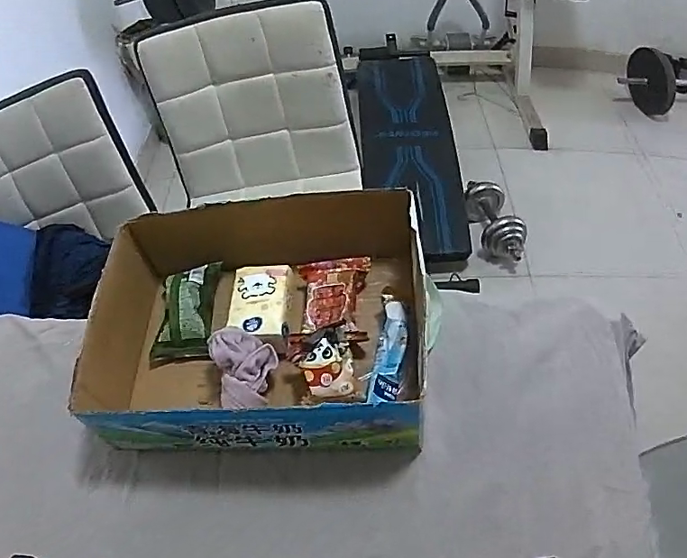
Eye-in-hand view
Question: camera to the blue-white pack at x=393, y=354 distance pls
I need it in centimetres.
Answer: Approximately 53.0 centimeters.

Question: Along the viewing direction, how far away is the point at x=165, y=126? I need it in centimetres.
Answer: Approximately 109.6 centimeters.

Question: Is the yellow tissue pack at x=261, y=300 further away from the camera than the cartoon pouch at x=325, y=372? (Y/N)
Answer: Y.

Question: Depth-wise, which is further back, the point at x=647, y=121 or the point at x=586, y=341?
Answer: The point at x=647, y=121.

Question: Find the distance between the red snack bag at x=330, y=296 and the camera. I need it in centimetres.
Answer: Approximately 57.9 centimeters.

